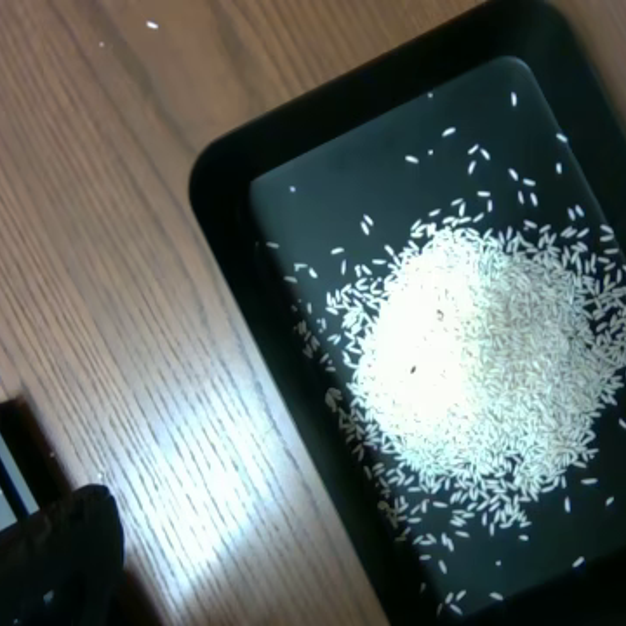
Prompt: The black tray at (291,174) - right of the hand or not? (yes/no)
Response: no

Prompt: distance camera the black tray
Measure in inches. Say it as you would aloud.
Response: eleven inches

